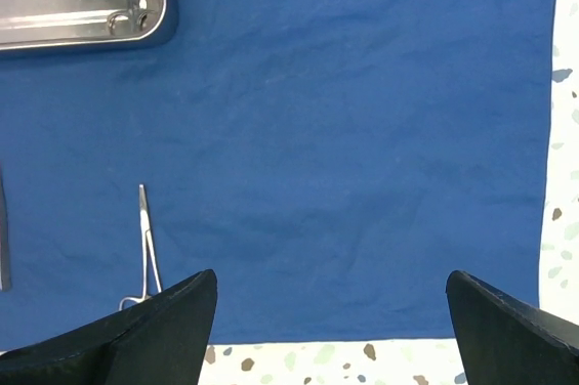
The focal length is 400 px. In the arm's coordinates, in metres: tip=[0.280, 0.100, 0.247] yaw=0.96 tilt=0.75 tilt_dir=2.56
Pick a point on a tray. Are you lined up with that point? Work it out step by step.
Tray: pixel (77, 13)
Spot straight below the gripper: (341, 220)
Gap right in the image ≈ -0.233 m
Gap up in the image ≈ 0.184 m
Image right, in the arm's axes = (cos(yaw), sin(yaw)) = (cos(0.96), sin(0.96)) = (0.574, 0.819)
Image up, in the arm's axes = (-sin(yaw), cos(yaw)) = (-0.819, 0.574)
Move = gap right × image right + gap up × image up = -0.233 × (0.574, 0.819) + 0.184 × (-0.819, 0.574) = (-0.284, -0.085) m
Target = tip + move = (0.280, 0.100) + (-0.284, -0.085) = (-0.004, 0.015) m
Length of the move = √((-0.284)² + (-0.085)²) = 0.296 m
Lined up (within 0.02 m)? 0.296 ≥ 0.02, so no
